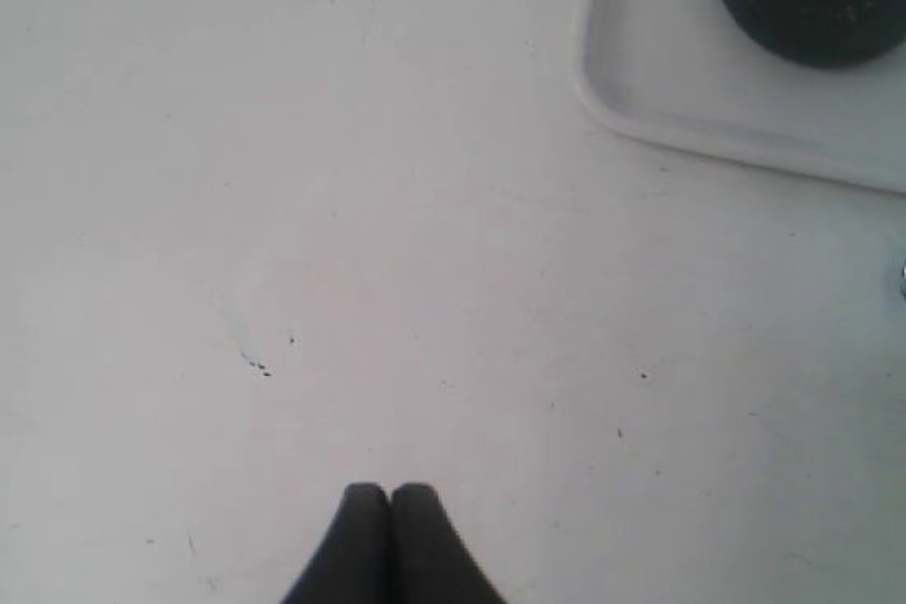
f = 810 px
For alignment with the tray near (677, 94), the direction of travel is right.
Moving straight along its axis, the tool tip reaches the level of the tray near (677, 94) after 25.2 cm.
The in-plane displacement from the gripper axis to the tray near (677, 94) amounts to 12.3 cm to the right and 4.4 cm up.
